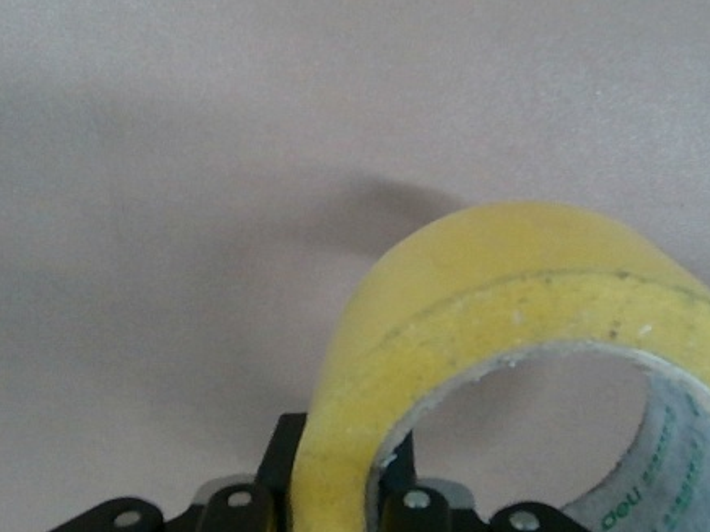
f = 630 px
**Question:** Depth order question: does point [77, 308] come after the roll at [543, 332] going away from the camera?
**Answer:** Yep.

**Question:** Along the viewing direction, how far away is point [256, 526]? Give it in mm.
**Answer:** Estimated at 114 mm.

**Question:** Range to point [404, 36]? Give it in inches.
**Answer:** 8.7 in from the camera.

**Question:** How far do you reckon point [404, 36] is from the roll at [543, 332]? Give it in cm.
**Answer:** Around 14.1 cm.

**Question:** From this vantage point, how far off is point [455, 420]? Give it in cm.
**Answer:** Roughly 24.9 cm from the viewpoint.

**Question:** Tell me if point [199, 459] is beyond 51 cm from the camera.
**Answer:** Nope.

